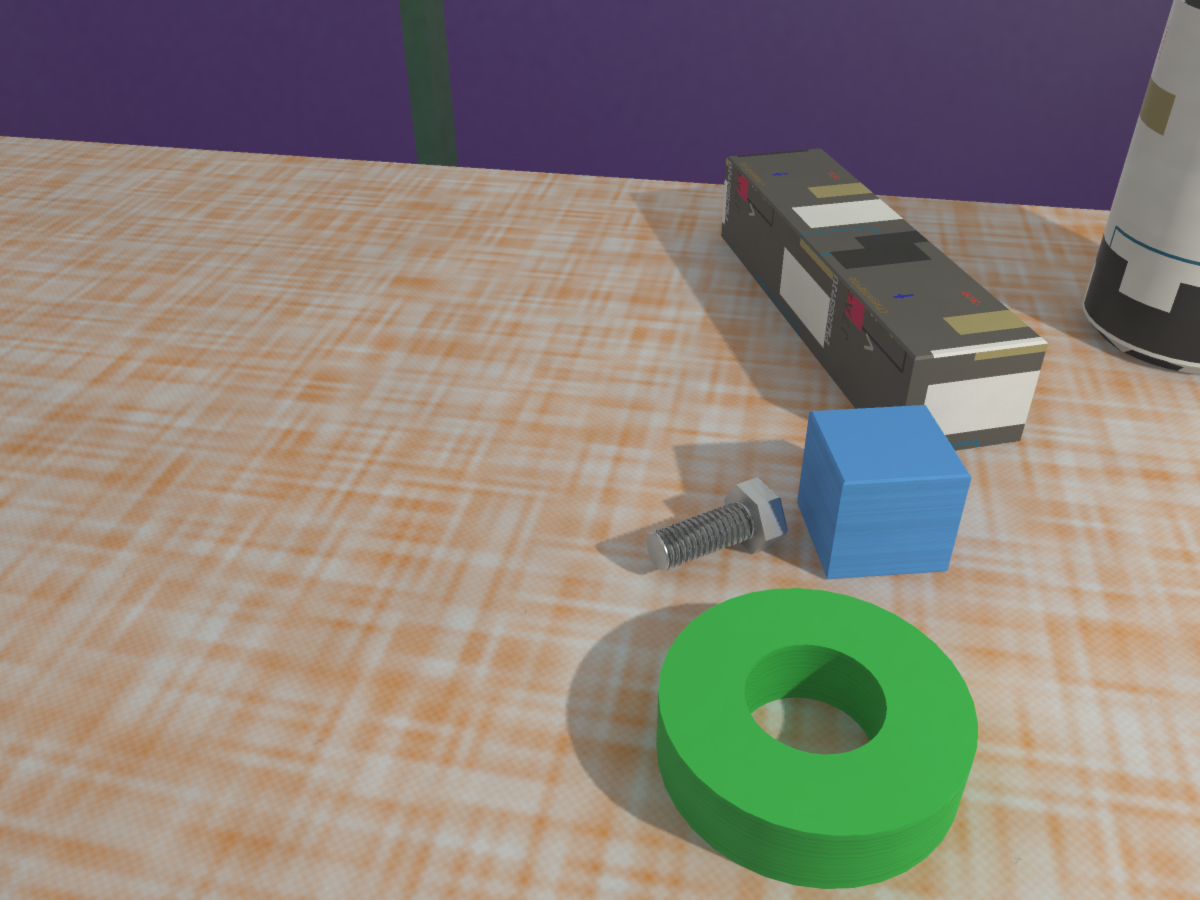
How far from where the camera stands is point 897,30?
3565mm

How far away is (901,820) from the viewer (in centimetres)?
20.6

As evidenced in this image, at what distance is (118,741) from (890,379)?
9.69 inches

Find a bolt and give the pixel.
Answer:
[722, 527]

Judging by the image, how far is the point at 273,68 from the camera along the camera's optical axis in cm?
323.5

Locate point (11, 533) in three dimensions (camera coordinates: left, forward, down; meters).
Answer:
(0.179, 0.310, 0.025)

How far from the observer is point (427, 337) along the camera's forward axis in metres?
0.407

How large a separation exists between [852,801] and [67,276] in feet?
1.336

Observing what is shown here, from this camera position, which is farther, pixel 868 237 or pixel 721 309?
pixel 721 309

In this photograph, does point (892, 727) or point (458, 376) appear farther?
point (458, 376)

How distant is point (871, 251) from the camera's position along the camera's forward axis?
0.377m

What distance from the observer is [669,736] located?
0.733 feet

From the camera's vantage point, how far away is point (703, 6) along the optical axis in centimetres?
388.1

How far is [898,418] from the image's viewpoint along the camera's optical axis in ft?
0.967

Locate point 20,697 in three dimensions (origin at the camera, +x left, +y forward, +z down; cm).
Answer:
(14.7, 25.8, 6.3)

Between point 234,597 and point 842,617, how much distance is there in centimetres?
16.7

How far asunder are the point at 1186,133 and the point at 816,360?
0.143 m

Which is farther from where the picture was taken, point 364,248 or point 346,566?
point 364,248
